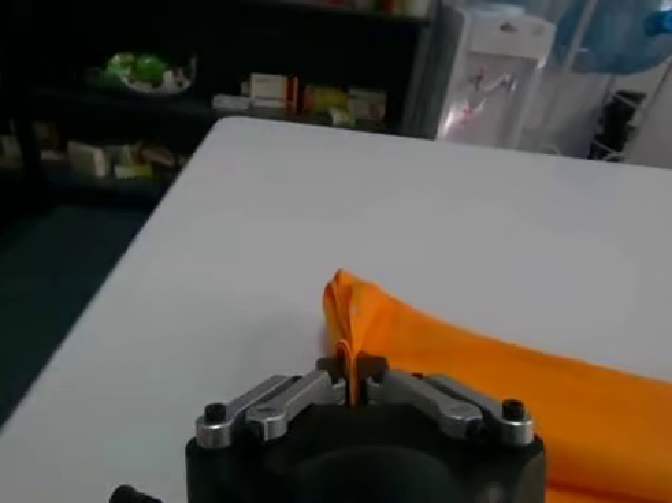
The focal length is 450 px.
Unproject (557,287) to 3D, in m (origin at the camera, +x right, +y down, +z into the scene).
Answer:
(0.180, 0.029, 0.365)

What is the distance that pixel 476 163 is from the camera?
0.569m

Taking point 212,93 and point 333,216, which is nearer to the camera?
point 333,216

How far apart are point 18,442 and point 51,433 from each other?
1.4 centimetres

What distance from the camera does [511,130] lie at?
157.1 centimetres

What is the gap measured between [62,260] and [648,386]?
5.655ft

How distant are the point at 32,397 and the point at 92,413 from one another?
34mm

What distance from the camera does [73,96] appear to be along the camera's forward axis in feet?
5.030

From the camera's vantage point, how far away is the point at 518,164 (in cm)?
58.0

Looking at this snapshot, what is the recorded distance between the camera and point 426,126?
1640 millimetres

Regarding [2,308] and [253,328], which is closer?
[253,328]

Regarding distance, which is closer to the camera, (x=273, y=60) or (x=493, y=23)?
(x=493, y=23)

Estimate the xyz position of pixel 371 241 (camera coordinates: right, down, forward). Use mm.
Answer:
(31, -9, 392)

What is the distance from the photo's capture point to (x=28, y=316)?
4.350 feet

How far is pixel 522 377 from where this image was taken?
0.272 m

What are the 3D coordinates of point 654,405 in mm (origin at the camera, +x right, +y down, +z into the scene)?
(191, 92, 269)

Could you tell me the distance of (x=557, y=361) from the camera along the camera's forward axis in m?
0.280

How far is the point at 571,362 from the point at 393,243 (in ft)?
0.545

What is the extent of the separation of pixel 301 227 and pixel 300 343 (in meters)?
0.139

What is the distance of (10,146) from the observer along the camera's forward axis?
1807 millimetres

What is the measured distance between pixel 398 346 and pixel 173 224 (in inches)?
8.56

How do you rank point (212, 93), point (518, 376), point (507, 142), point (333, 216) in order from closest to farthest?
point (518, 376) → point (333, 216) → point (507, 142) → point (212, 93)

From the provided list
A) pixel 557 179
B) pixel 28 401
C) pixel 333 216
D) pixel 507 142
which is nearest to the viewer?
pixel 28 401
